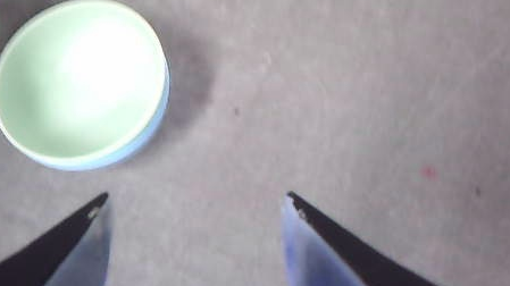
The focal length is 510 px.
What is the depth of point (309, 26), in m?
0.463
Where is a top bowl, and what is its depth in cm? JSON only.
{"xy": [80, 80], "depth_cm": 45.6}
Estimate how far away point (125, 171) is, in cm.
42.9
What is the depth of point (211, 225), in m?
0.403
